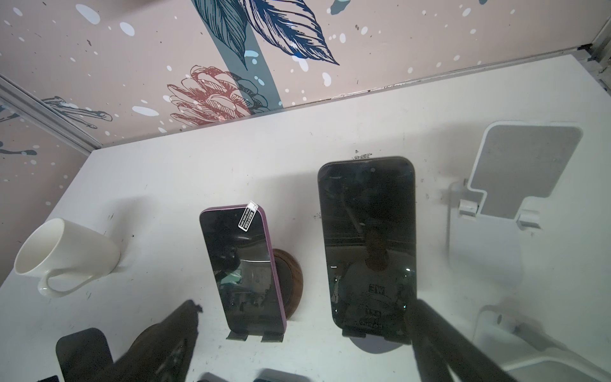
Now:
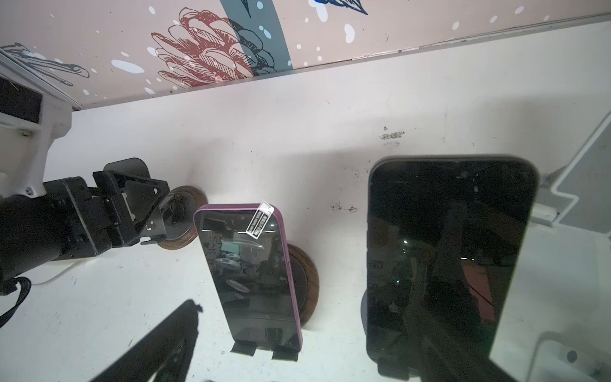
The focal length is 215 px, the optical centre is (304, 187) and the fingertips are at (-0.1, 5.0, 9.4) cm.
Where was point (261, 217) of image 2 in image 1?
[249, 213]
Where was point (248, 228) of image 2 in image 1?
[240, 222]
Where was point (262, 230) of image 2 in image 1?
[250, 224]
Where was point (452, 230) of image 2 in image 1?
[374, 212]
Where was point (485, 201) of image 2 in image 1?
[388, 188]
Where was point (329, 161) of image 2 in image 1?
[311, 179]
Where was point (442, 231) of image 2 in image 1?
[368, 214]
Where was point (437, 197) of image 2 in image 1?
[361, 188]
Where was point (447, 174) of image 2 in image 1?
[364, 170]
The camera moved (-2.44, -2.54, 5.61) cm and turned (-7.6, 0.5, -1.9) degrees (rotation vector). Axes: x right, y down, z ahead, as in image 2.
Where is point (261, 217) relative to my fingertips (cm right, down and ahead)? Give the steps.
In image 1: (249, 213)
Lens distortion: small
Without the rotation = (249, 213) rotated by (7.6, -0.5, 1.9) degrees = (247, 183)
Parallax in y = 183 − 217 = -34 px
Pixels from centre = 183 − 187 = -4 px
Depth = (focal length × move down − pixels from centre × move ahead) / parallax = (215 × (-2.54) − (-4) × 5.61) / (-34) = (-546.1 − (-22.44)) / (-34) = -523.66 / (-34) = 15.4 cm
Right of the camera ≈ -3.1 cm
Down from the camera ≈ 2.0 cm
Offset = (right, down, depth) − fingertips = (-3.1, 2.0, 15.4) − (-0.1, 5.0, 9.4) = (-3.0, -3.0, 6.0) cm
If I closed now, would that point be between the fingertips? no
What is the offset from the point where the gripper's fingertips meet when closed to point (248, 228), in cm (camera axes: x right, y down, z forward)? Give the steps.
In image 1: (240, 222)
Lens distortion: small
Without the rotation = (240, 222) rotated by (7.6, -0.5, 1.9) degrees = (238, 191)
Parallax in y = 191 − 228 = -37 px
Pixels from centre = 191 − 187 = 4 px
Depth = (focal length × move down − pixels from centre × move ahead) / parallax = (215 × (-2.54) − 4 × 5.61) / (-37) = (-546.1 − 22.44) / (-37) = -568.54 / (-37) = 15.4 cm
Right of the camera ≈ -4.0 cm
Down from the camera ≈ 2.7 cm
Offset = (right, down, depth) − fingertips = (-4.0, 2.7, 15.4) − (-0.1, 5.0, 9.4) = (-3.9, -2.3, 6.0) cm
If I closed now, would that point be between the fingertips? no
